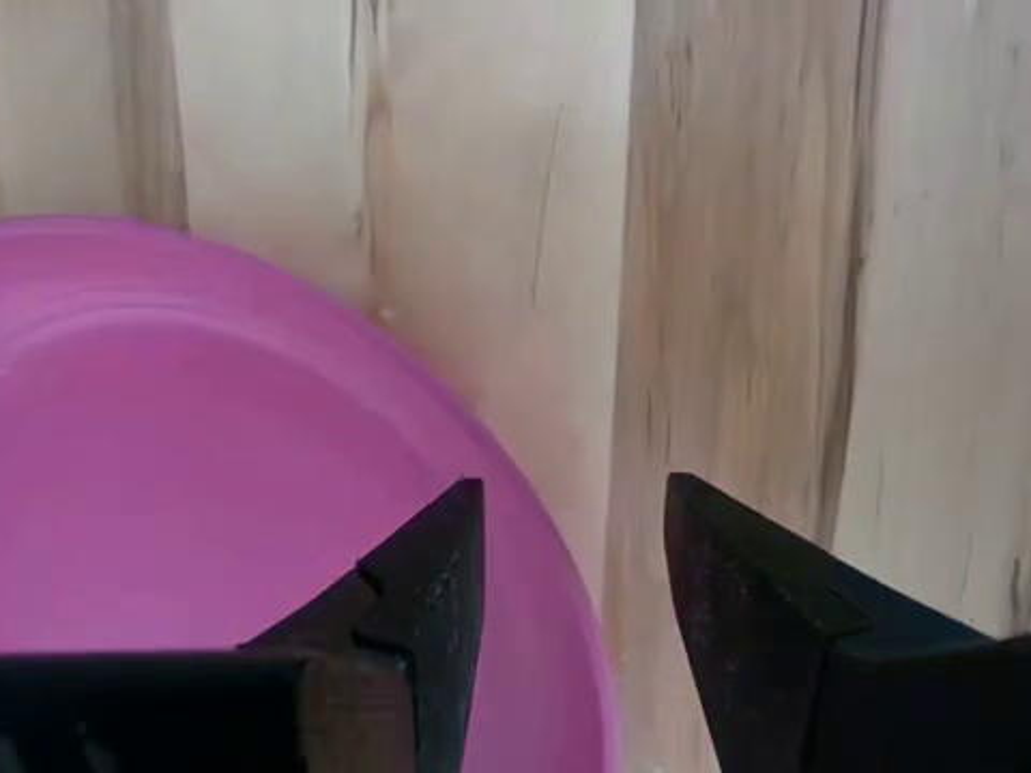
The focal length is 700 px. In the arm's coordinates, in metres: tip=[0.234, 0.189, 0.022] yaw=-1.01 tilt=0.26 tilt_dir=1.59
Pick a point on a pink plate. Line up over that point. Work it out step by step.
Pink plate: pixel (127, 439)
Going straight down, the gripper lands at: (599, 443)
Offset right in the image ≈ -0.101 m
Offset up in the image ≈ -0.003 m
Image right, in the arm's axes = (cos(yaw), sin(yaw)) = (cos(-1.01), sin(-1.01)) = (0.532, -0.847)
Image up, in the arm's axes = (-sin(yaw), cos(yaw)) = (0.847, 0.532)
Move = offset right × image right + offset up × image up = -0.101 × (0.532, -0.847) + (-0.003) × (0.847, 0.532) = (-0.056, 0.084) m
Goal = tip + move = (0.234, 0.189) + (-0.056, 0.084) = (0.178, 0.273) m
Distance to move = √((-0.056)² + 0.084²) = 0.101 m
Lined up to begin with (within 0.02 m)? 0.101 ≥ 0.02, so no
